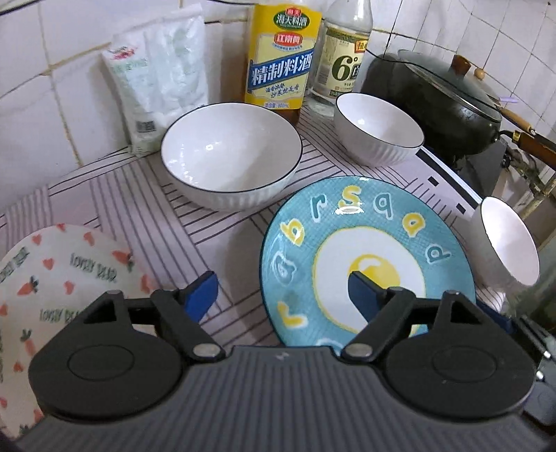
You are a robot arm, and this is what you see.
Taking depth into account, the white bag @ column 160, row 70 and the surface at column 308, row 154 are 19.5 centimeters apart.
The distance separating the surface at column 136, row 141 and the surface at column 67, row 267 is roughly 15.1 centimeters.
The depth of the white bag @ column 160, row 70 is 20.2 centimeters.
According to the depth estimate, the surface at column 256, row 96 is 28.1 centimeters from the camera.
